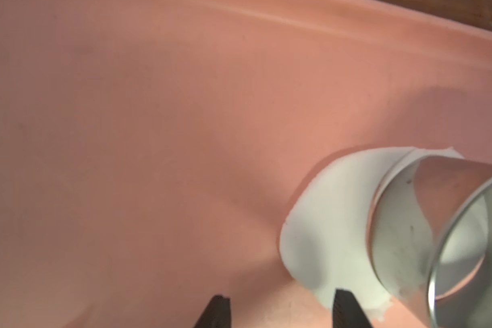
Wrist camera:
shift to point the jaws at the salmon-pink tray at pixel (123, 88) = Left by 1.9in, up by 2.4in.
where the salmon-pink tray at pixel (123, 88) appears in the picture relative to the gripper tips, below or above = Above.
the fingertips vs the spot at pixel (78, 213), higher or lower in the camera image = Lower.
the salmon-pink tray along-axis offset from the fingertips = 1.1in.
